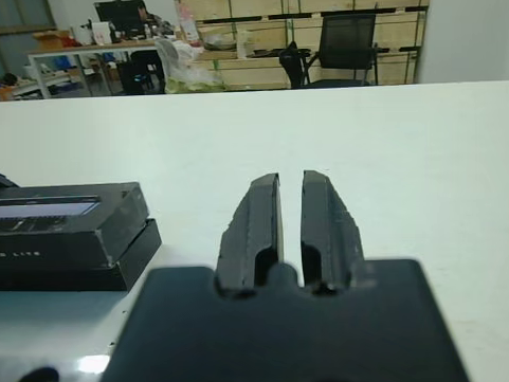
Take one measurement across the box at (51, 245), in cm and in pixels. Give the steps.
Real size ≈ 6.3 cm
Endpoints: (51, 186), (51, 290)
Size in the image = 290 - 186 = 104 px
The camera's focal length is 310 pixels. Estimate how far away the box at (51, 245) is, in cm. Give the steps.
Distance = focal length · real size / size in the image = 310 · 6.3 / 104 = 18.8 cm
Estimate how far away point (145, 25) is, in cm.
405.2
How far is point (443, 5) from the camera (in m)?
2.231
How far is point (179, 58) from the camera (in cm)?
243.3
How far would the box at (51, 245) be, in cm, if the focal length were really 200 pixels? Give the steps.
Distance = focal length · real size / size in the image = 200 · 6.3 / 104 = 12.1 cm
